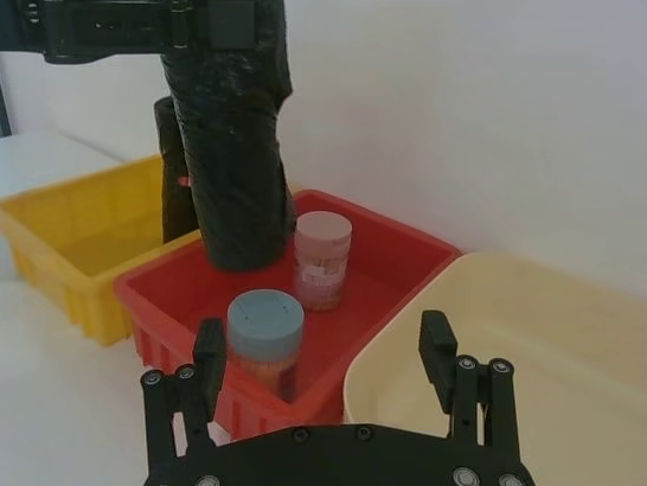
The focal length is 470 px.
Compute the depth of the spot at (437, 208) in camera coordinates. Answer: Looks like 17.4 in.
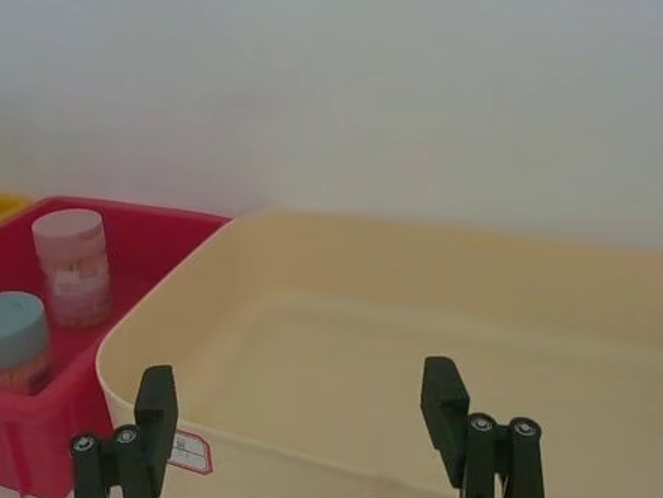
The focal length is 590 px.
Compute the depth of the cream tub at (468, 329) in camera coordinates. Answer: Looks like 17.8 in.
